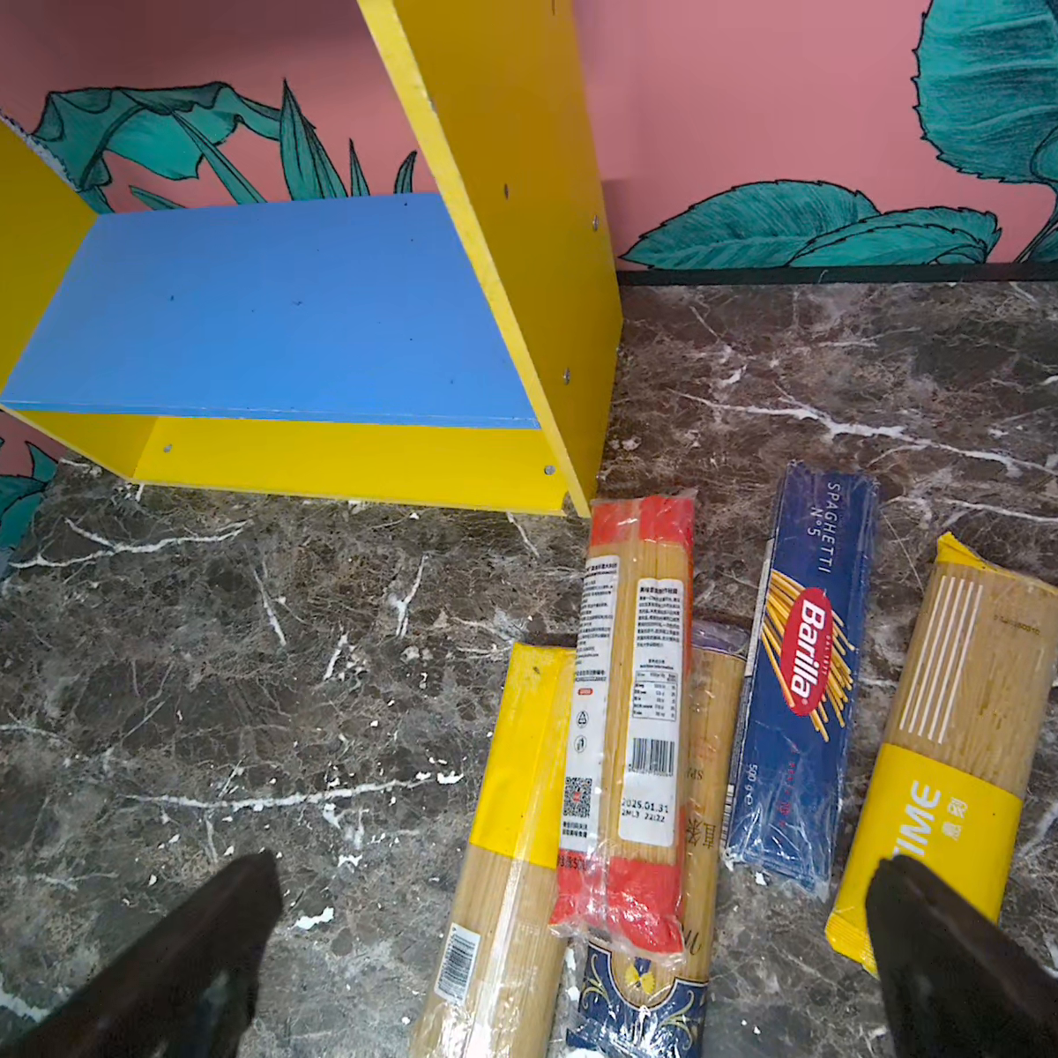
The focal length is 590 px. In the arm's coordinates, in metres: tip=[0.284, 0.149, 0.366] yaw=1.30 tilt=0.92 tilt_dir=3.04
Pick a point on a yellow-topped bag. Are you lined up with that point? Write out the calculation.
Yellow-topped bag: at (943, 802)
Going straight down, the gripper lands at: (674, 853)
Error right in the picture ≈ 0.164 m
Error up in the picture ≈ 0.025 m
Picture right, in the arm's axes = (cos(yaw), sin(yaw)) = (cos(1.30), sin(1.30)) = (0.267, 0.964)
Picture up, in the arm's axes = (-sin(yaw), cos(yaw)) = (-0.964, 0.267)
Move = error right × picture right + error up × picture up = 0.164 × (0.267, 0.964) + 0.025 × (-0.964, 0.267) = (0.020, 0.165) m
Goal = tip + move = (0.284, 0.149) + (0.020, 0.165) = (0.304, 0.314) m
Distance to move = √(0.020² + 0.165²) = 0.166 m
Lined up (within 0.02 m)? 0.166 ≥ 0.02, so no
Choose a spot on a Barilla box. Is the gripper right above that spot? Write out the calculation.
Barilla box: at (815, 585)
Going straight down, the gripper lands at: (674, 853)
Error right in the picture ≈ 0.109 m
Error up in the picture ≈ 0.156 m
Picture right, in the arm's axes = (cos(yaw), sin(yaw)) = (cos(1.30), sin(1.30)) = (0.267, 0.964)
Picture up, in the arm's axes = (-sin(yaw), cos(yaw)) = (-0.964, 0.267)
Move = error right × picture right + error up × picture up = 0.109 × (0.267, 0.964) + 0.156 × (-0.964, 0.267) = (-0.121, 0.147) m
Goal = tip + move = (0.284, 0.149) + (-0.121, 0.147) = (0.163, 0.296) m
Distance to move = √((-0.121)² + 0.147²) = 0.190 m
Lined up (within 0.02 m)? 0.190 ≥ 0.02, so no
